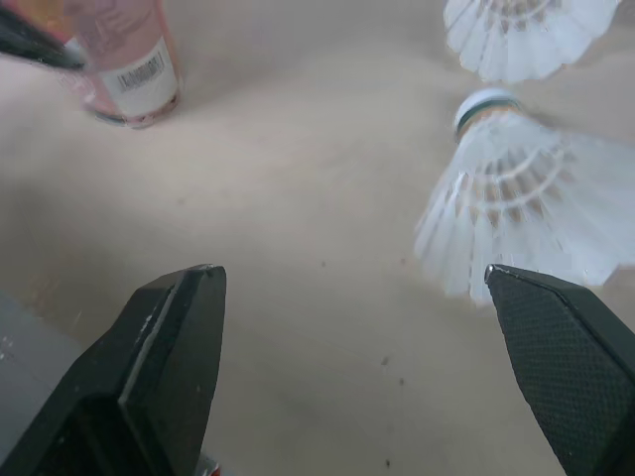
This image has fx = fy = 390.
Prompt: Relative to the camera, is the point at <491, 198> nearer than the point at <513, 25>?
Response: yes

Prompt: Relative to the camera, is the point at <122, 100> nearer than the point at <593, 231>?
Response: no

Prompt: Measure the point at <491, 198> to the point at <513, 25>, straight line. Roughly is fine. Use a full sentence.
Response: The point at <491, 198> and the point at <513, 25> sit about 11 cm from each other.

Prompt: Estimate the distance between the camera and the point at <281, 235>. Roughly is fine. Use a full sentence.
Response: In this image, the depth of the point at <281, 235> is roughly 18 cm.

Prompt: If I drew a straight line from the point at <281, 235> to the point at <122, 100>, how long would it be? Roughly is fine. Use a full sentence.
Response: The Euclidean distance from the point at <281, 235> to the point at <122, 100> measures 11 cm.

